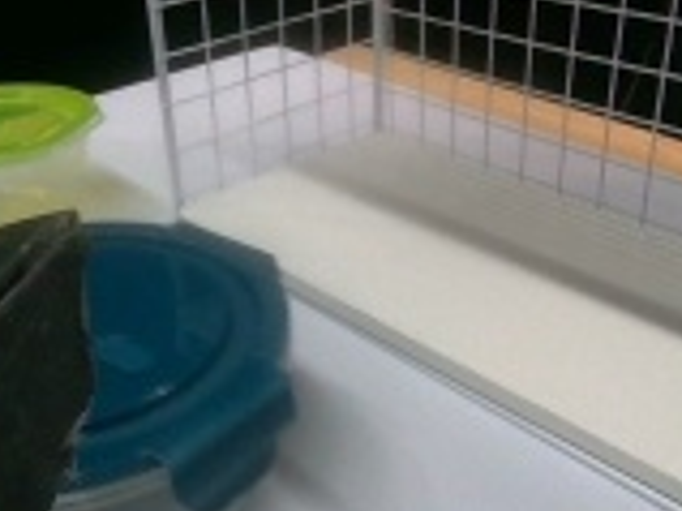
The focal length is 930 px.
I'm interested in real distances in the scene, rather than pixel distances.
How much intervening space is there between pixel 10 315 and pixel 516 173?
1.529ft

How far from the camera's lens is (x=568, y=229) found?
46.4 cm

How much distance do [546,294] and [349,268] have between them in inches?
3.64

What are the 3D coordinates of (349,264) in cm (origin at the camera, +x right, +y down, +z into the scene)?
(0.4, 0.4, 44.5)

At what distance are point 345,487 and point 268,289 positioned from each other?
0.251 ft

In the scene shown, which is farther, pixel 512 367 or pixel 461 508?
pixel 512 367

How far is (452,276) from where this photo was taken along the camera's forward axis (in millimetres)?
431

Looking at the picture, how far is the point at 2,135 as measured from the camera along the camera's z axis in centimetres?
49.9

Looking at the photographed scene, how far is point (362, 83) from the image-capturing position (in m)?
0.686

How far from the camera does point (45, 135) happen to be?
1.618ft

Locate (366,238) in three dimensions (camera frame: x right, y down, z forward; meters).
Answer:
(0.013, -0.009, 0.466)

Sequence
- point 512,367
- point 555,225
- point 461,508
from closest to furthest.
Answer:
point 461,508
point 512,367
point 555,225

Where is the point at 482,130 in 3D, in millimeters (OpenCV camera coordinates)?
(90, -79, 585)

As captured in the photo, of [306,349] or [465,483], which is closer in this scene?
[465,483]

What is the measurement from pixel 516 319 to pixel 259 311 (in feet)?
0.436

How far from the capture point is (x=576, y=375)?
364mm

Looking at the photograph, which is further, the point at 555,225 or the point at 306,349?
the point at 555,225

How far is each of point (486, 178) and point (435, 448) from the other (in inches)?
8.31

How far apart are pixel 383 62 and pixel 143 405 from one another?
14.17 inches

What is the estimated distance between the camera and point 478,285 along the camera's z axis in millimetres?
422

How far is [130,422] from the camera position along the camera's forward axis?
267mm

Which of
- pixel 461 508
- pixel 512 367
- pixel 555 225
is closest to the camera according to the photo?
pixel 461 508

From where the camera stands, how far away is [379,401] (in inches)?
14.79
